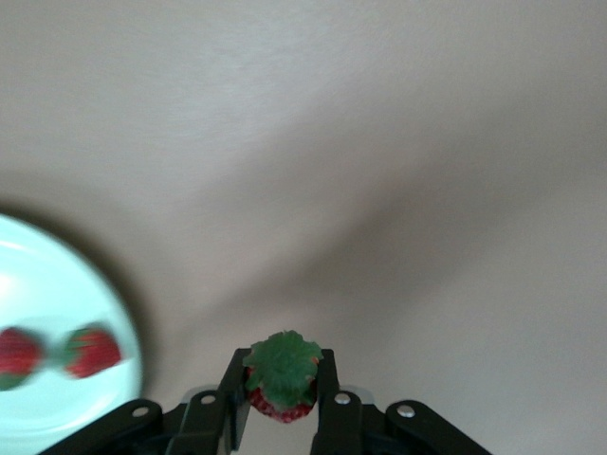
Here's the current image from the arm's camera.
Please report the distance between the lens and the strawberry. 0.134 metres
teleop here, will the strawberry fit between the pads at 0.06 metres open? yes
